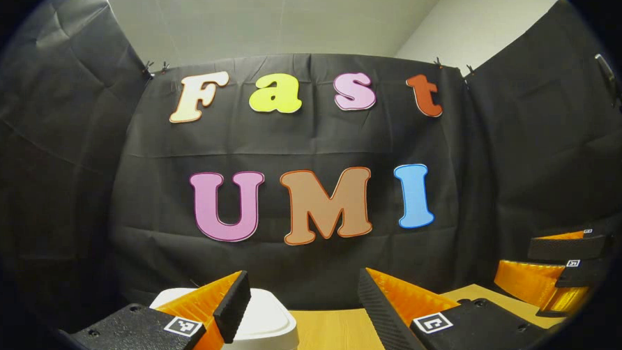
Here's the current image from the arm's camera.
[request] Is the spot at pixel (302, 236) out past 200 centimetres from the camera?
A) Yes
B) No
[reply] B
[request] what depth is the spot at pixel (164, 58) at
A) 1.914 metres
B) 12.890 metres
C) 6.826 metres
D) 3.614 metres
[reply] A
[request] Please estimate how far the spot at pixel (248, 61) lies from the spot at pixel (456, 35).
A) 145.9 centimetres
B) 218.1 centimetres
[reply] A
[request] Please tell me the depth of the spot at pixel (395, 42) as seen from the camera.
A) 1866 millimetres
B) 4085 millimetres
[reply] A
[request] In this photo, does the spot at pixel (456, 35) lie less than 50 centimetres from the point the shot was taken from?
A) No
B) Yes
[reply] A
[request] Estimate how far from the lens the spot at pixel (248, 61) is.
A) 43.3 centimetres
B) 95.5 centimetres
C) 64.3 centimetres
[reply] B
